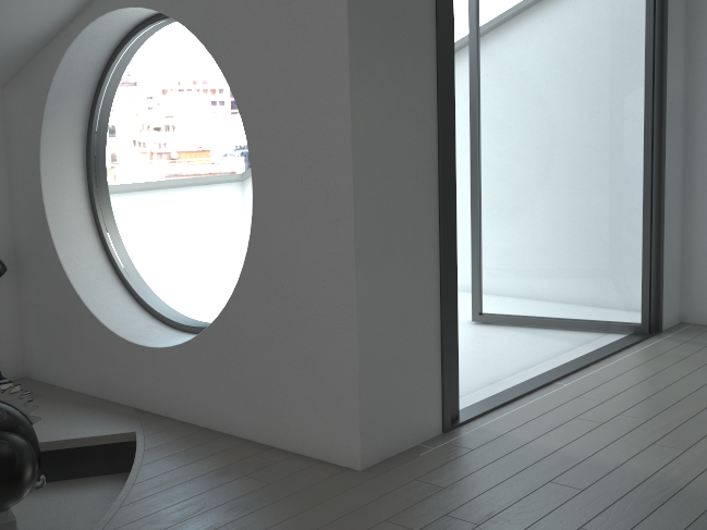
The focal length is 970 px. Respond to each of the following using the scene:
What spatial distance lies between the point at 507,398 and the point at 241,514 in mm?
1565

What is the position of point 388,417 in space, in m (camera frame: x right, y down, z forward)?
(0.13, 0.58, 3.66)

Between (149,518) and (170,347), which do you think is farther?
(170,347)

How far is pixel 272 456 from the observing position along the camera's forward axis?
373cm

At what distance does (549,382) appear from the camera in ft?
15.0

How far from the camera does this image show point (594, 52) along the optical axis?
86.2 feet

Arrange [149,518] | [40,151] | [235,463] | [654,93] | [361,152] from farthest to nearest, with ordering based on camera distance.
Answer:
[654,93], [40,151], [235,463], [361,152], [149,518]

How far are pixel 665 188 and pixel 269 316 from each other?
279cm

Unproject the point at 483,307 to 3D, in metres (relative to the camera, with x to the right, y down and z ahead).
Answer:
(3.59, 1.18, 26.77)

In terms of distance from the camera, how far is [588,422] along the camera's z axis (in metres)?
4.01

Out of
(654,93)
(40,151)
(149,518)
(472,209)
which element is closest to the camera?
(149,518)

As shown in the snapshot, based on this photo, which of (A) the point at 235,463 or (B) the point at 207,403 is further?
(B) the point at 207,403

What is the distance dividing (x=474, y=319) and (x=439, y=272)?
7.02 feet

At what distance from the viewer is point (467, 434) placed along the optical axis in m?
3.91

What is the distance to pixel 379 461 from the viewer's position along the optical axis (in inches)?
143

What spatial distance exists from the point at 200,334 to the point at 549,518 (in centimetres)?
166

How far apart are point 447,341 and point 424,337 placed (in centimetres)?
14

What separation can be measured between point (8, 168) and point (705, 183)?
3854mm

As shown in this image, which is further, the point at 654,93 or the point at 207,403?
the point at 654,93

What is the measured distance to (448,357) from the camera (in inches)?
154

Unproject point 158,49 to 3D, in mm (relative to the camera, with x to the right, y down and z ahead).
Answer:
(-6397, -7079, 31623)

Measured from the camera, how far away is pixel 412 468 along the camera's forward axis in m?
3.56

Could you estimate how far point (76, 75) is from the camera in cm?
456
